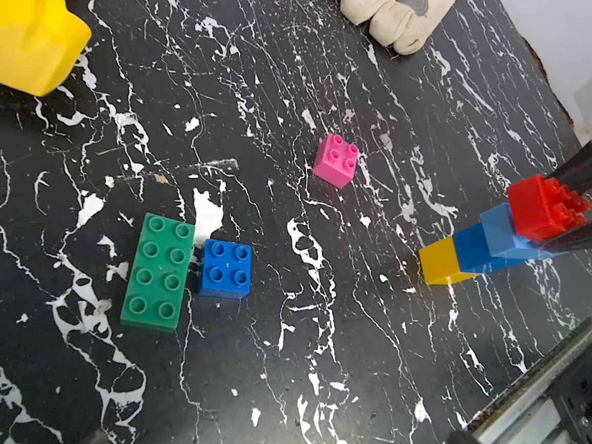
Prompt: If the robot grabbed at the view's centre and missed the green brick at [158, 272], which way should the next attempt move, right or left?
Response: left

Prompt: Reading this photo left to right like a line of text, which comes first, the green brick at [158, 272] or the loose pink brick at [336, 161]?
Response: the green brick

Prompt: To crop the loose pink brick at [336, 161] out of the photo while keeping the dark blue brick at [225, 269], which edge should you trim from: top or bottom?
Response: top

